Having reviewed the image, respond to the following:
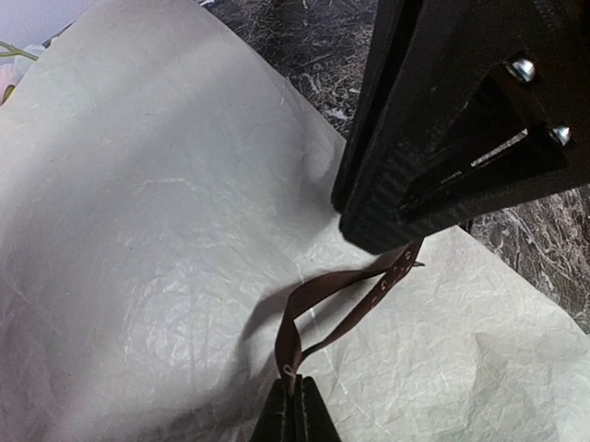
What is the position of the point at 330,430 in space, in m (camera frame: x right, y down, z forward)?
(0.010, 0.048, 0.062)

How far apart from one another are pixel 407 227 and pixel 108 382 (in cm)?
10.5

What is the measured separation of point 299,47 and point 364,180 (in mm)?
203

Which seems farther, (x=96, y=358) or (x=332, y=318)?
(x=332, y=318)

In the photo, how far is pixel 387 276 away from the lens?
128 mm

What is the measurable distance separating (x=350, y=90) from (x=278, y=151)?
11.4cm

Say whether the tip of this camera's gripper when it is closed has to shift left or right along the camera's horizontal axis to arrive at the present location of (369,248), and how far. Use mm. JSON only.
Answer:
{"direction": "right", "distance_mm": 22}

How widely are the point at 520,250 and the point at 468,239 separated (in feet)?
0.204

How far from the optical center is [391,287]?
127 millimetres

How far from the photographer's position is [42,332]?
83 mm

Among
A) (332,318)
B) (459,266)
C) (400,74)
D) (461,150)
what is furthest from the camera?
(459,266)

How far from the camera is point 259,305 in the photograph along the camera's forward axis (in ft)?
0.352

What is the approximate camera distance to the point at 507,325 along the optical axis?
0.117 metres

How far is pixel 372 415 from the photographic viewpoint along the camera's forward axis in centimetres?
9.7

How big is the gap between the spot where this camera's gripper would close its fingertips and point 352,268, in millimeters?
54

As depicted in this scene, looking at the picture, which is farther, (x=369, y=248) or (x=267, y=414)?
(x=369, y=248)

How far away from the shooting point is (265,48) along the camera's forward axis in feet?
0.752

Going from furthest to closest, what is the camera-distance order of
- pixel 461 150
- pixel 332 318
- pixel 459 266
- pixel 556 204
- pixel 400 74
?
pixel 556 204, pixel 459 266, pixel 332 318, pixel 461 150, pixel 400 74

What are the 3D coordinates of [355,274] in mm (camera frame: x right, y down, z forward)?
(27, 21, 124)

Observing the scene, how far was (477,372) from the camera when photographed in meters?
0.105

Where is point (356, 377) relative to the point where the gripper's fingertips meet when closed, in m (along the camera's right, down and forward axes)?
(0.023, 0.002, 0.011)

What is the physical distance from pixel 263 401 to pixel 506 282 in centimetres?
12.6

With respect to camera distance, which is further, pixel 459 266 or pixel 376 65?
pixel 459 266

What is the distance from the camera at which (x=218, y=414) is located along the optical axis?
0.088m

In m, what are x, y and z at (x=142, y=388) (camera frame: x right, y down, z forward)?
(-0.047, 0.053, 0.085)

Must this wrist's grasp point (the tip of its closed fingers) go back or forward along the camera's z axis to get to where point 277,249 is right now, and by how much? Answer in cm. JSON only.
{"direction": "forward", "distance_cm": 2.6}

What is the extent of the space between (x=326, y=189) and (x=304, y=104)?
48mm
